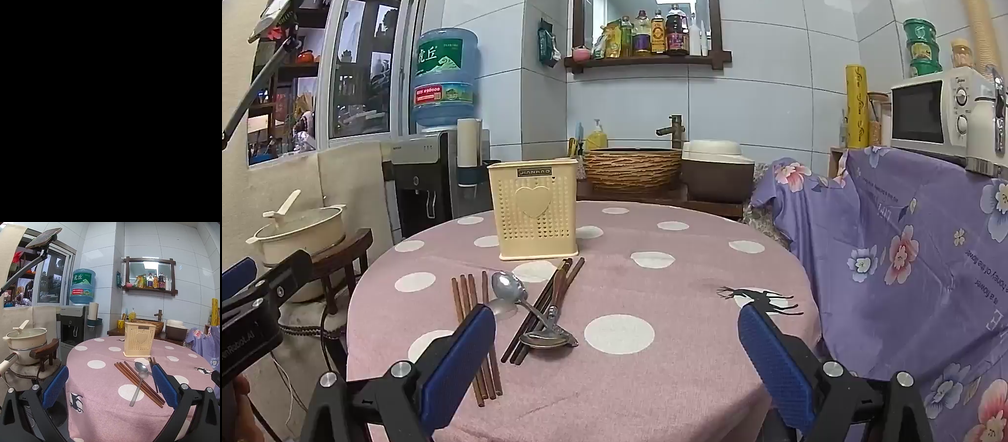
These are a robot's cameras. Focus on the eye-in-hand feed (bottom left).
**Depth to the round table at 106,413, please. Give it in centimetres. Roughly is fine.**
17 cm

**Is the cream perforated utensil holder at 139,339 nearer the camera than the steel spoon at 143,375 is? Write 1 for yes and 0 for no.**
0

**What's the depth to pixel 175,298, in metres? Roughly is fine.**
1.15 m

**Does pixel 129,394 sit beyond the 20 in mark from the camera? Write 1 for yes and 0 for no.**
0

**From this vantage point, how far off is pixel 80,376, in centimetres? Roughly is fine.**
30 cm

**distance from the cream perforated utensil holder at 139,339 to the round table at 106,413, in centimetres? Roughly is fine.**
35 cm

